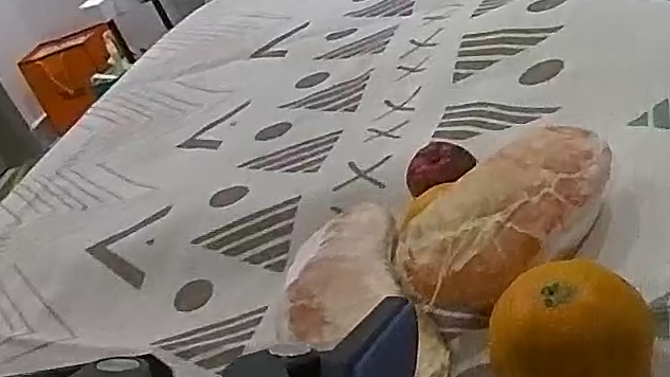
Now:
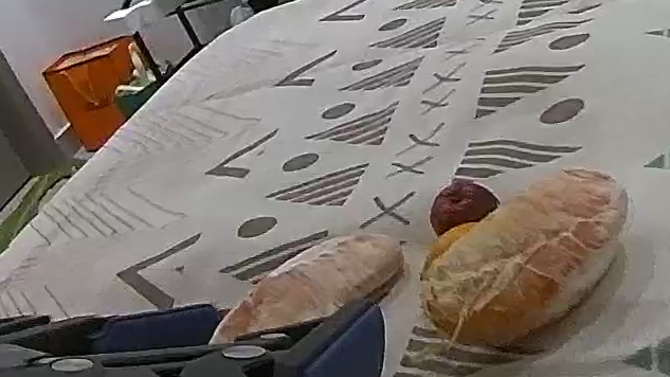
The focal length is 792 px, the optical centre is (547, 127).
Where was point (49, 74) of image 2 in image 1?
[23, 64]
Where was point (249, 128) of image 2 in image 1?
[222, 100]
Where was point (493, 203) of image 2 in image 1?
[472, 163]
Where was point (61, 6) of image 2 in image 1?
out of view
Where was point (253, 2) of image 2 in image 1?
out of view
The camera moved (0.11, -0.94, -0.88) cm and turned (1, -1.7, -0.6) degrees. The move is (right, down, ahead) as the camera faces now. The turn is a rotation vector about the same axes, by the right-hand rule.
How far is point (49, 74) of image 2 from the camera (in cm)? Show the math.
Same point in image 1: (23, 64)
Lens distortion: too large to triangulate
Estimated depth ≈ 229.6 cm
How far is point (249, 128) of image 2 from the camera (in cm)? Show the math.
Same point in image 1: (222, 100)
Lens distortion: too large to triangulate
Estimated depth ≈ 41.3 cm
